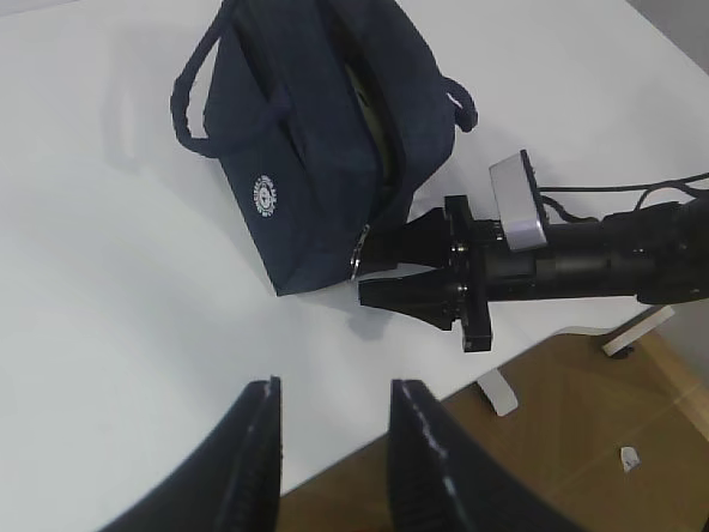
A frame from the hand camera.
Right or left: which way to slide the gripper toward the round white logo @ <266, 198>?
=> Looks like left.
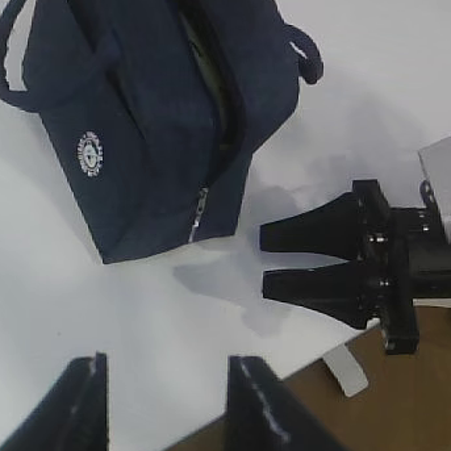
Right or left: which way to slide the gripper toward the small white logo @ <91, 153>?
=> Looks like left.
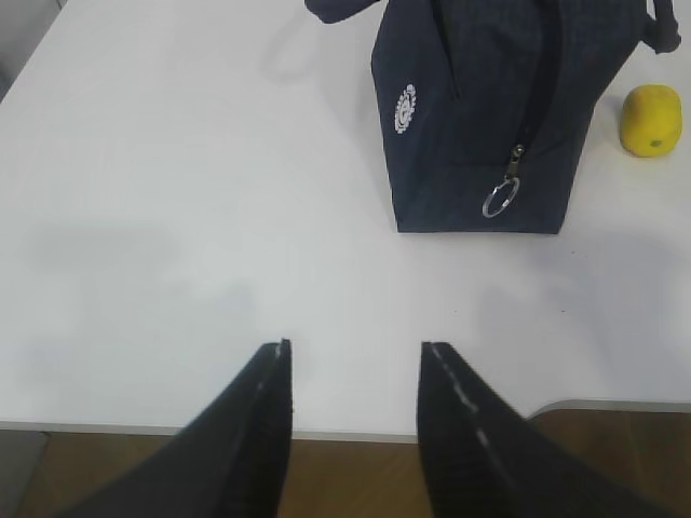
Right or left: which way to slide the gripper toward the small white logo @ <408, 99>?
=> Looks like right.
